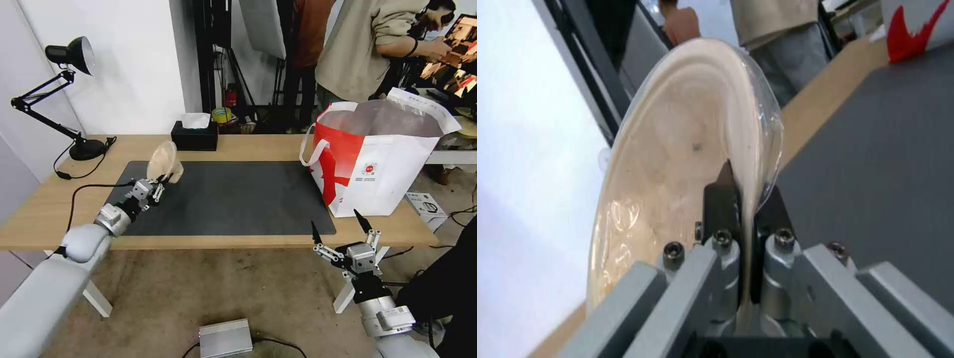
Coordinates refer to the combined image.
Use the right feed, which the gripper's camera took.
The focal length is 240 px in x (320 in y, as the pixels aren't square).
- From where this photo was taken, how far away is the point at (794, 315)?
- 3.7 inches, roughly.
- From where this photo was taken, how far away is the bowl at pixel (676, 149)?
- 7.4 inches, roughly.
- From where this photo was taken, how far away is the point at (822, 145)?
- 18.9 inches, roughly.
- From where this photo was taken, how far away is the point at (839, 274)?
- 2.9 inches, roughly.
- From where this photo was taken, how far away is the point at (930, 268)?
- 8.6 inches, roughly.
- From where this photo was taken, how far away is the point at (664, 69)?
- 6.8 inches, roughly.
